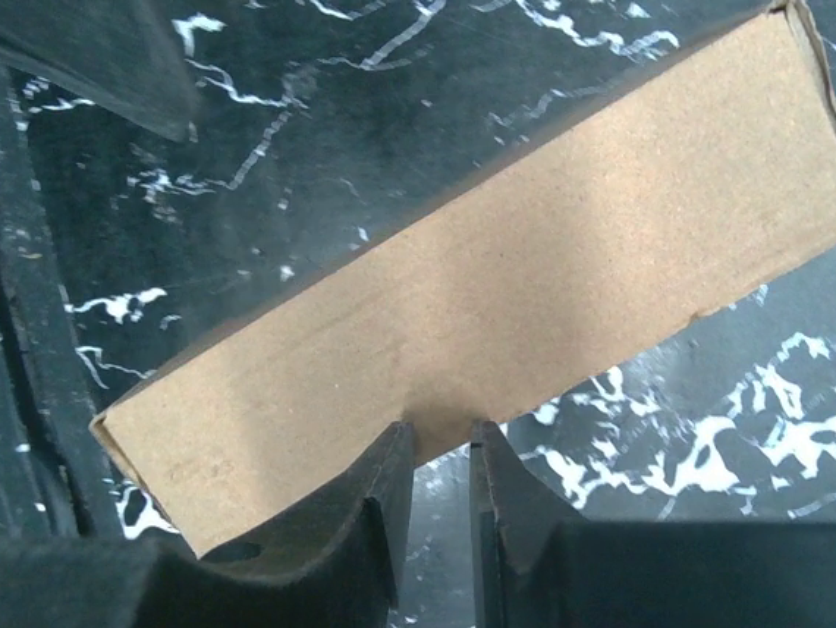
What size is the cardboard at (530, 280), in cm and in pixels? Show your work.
Physical span ~ 17.7 cm
Edge pixels: (155, 495), (835, 106)
Span in pixels = sqrt((835 - 155)**2 + (495 - 106)**2) = 783 px
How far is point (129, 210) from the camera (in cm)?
25.0
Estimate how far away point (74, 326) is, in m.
0.26
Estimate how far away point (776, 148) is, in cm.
12.9
